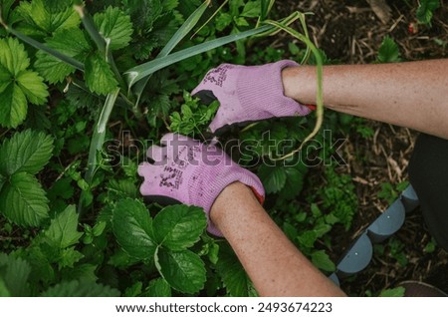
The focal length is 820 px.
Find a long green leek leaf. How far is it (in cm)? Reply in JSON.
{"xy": [184, 55], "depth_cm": 108.8}
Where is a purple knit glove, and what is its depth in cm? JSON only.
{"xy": [191, 173], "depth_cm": 119.0}
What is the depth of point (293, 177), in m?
1.301
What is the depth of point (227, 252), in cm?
121.2
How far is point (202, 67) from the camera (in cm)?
129.4
